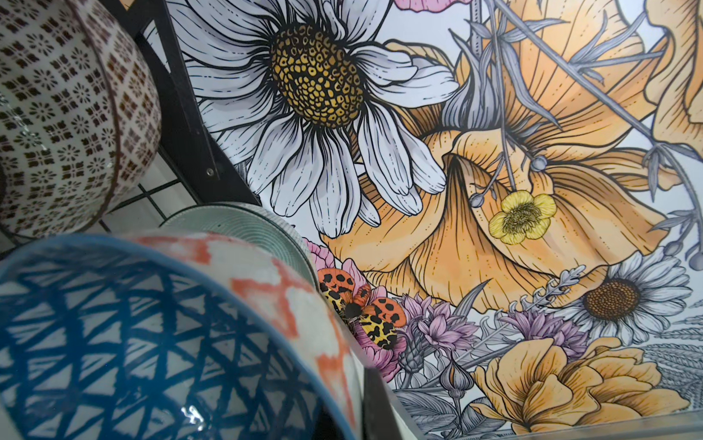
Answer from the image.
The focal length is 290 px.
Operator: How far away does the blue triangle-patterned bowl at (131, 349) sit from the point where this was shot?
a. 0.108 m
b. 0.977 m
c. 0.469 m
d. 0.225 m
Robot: a
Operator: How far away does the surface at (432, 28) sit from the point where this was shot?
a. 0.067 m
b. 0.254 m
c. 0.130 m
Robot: b
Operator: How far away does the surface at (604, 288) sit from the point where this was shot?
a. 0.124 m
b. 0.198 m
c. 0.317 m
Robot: c
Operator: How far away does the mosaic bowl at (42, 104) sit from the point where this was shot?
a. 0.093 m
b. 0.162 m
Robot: b
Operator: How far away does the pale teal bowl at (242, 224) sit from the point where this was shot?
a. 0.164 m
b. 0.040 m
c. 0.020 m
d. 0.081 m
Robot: a
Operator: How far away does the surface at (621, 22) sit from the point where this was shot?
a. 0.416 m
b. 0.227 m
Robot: b
